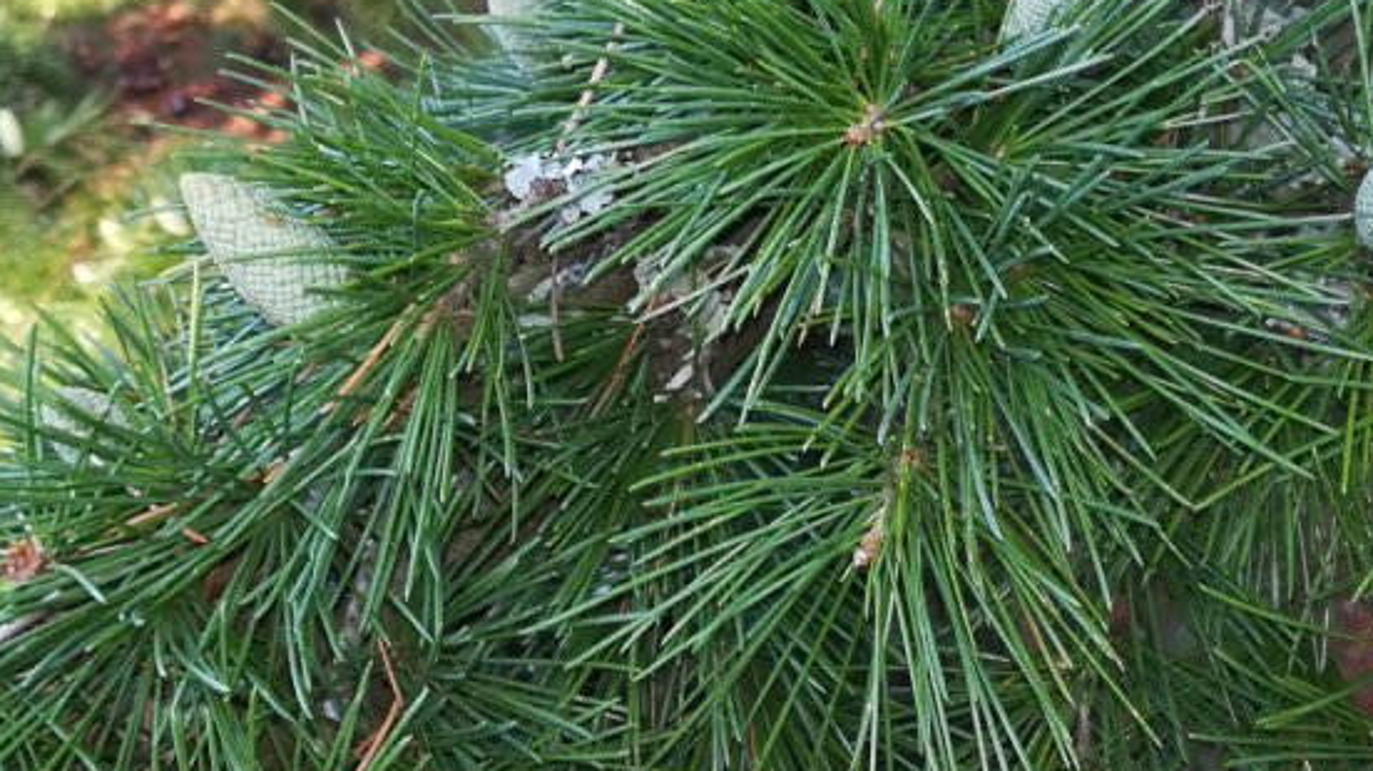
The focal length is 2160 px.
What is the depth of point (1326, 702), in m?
0.283
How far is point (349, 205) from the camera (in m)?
0.302
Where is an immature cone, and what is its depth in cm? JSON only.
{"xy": [262, 247], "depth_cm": 30.2}
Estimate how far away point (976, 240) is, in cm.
27.2
